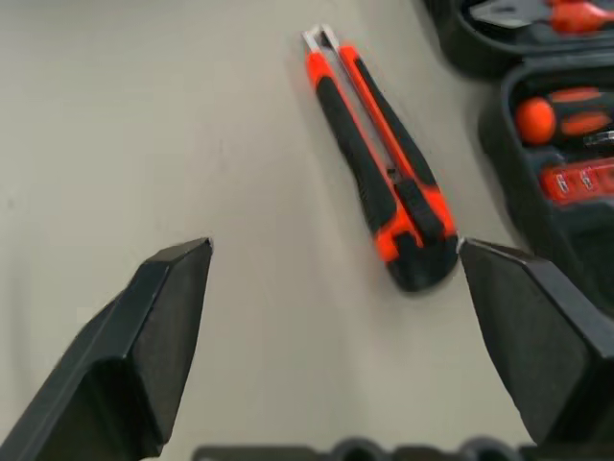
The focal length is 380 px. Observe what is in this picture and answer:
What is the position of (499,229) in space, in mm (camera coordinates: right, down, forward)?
(95, -2, 182)

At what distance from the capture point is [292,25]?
21.0cm

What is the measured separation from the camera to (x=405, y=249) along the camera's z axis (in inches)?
6.44

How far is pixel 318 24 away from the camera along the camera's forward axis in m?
0.212

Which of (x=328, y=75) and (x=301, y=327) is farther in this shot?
(x=328, y=75)

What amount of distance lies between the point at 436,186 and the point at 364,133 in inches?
1.71

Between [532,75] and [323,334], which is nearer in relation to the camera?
[323,334]

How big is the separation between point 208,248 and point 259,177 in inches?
3.06

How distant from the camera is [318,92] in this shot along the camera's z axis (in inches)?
7.60

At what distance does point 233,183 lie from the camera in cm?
17.3

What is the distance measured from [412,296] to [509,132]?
9.4cm

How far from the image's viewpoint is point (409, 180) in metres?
0.169

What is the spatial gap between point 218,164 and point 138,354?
12.6 cm

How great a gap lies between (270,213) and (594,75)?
0.626 ft

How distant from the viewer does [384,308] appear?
162 mm

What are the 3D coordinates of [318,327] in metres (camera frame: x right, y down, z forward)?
(0.006, 0.039, 0.156)

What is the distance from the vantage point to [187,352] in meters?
0.083

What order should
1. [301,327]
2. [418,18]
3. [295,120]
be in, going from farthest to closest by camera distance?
[418,18] → [295,120] → [301,327]

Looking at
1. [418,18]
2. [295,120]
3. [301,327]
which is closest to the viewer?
[301,327]

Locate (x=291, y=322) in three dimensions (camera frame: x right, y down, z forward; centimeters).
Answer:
(-0.5, 3.7, 15.5)

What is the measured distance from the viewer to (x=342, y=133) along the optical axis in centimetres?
18.3

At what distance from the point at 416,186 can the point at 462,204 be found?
32 millimetres

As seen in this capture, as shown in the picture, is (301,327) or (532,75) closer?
(301,327)
